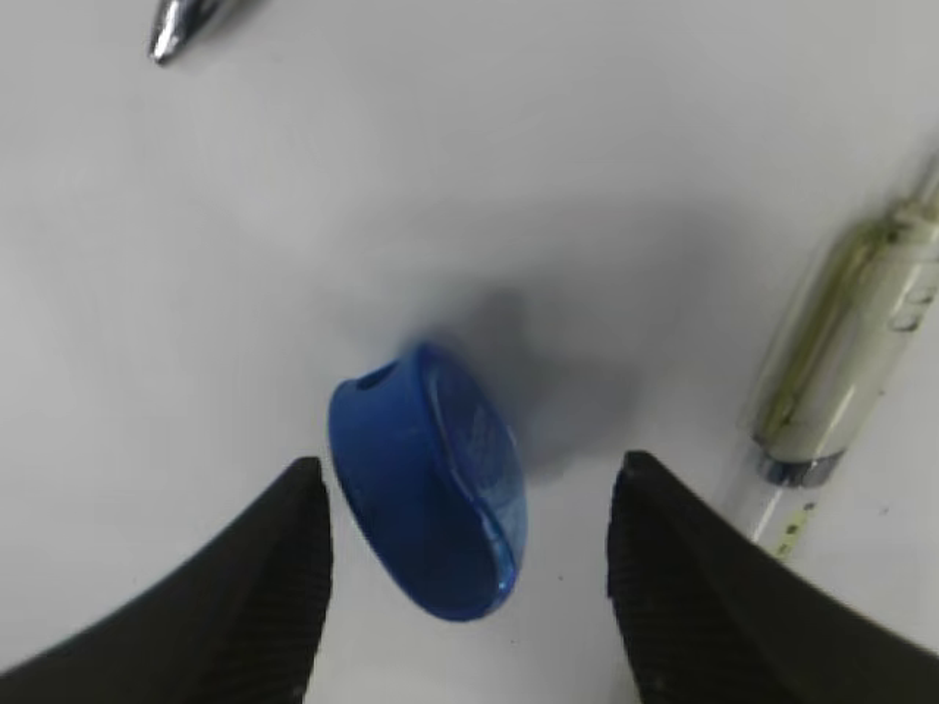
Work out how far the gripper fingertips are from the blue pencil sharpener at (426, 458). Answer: 1.8 cm from the fingertips.
